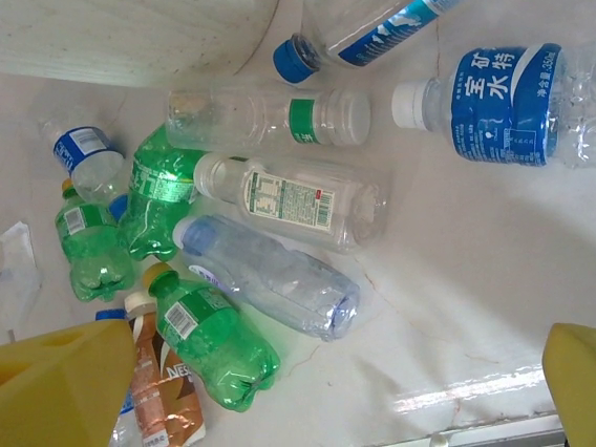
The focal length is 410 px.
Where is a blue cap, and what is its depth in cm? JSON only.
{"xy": [290, 64], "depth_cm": 29.6}
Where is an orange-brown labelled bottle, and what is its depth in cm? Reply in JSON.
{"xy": [169, 412], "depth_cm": 38.3}
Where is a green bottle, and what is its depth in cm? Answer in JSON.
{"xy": [236, 363], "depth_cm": 33.1}
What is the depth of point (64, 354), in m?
0.073
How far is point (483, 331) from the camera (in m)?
0.271
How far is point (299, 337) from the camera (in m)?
0.355
